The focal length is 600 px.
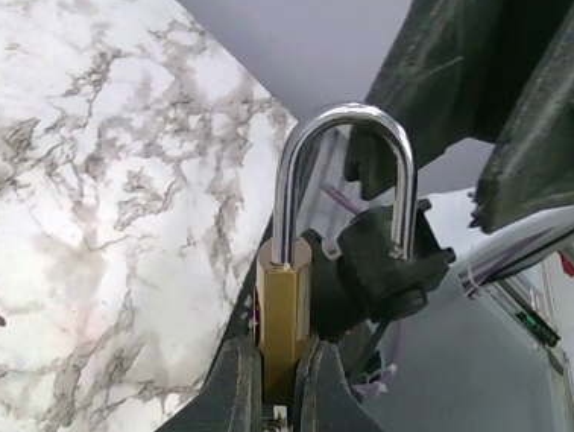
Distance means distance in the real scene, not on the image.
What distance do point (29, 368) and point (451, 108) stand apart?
0.29m

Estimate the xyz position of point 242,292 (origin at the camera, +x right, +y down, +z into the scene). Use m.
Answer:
(-0.039, 0.067, 0.515)

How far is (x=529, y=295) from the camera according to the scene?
1004 mm

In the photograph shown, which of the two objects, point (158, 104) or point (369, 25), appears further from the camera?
point (369, 25)

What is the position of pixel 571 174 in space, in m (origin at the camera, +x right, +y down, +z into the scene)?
(0.071, -0.010, 0.147)

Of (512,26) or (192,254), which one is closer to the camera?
(512,26)

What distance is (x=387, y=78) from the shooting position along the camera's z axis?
14.1 centimetres

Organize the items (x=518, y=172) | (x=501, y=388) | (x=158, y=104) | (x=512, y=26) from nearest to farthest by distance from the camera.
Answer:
(x=518, y=172) → (x=512, y=26) → (x=158, y=104) → (x=501, y=388)

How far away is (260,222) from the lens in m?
0.59

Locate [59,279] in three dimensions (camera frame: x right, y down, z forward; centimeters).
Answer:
(-15.1, 4.2, 39.9)

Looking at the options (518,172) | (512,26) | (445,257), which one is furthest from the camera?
(445,257)

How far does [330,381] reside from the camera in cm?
10.8

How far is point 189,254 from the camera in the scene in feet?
1.63

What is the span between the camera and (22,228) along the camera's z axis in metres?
0.40

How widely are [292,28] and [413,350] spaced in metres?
0.40

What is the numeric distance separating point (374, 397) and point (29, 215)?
345 millimetres

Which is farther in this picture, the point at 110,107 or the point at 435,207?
the point at 110,107

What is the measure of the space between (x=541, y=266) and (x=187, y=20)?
2.695ft

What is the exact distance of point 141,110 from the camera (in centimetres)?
55.3

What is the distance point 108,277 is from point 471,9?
0.33m

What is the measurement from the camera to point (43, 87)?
48.2cm

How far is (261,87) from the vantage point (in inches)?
28.66

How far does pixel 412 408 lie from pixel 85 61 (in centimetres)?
44.9
